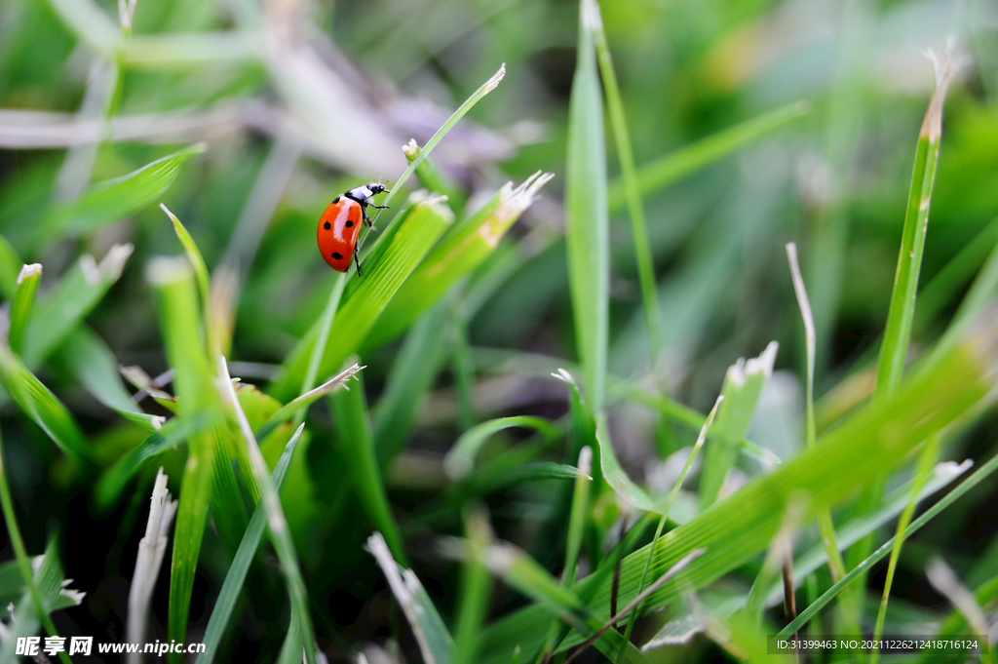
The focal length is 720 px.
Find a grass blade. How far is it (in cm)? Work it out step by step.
Location: (242, 563)
Endpoints: (202, 662), (301, 424)
Size in the image = sqrt((301 - 202)^2 + (662 - 424)^2) = 258 px
Real size ≈ 1.7 cm
Depth = focal length * real size / size in the image = 720 * 1.7 / 258 = 4.7 cm
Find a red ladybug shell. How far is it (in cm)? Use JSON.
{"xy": [339, 232], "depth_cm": 5.9}
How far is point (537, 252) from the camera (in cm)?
8.3
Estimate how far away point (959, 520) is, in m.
0.075
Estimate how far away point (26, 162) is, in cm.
8.3
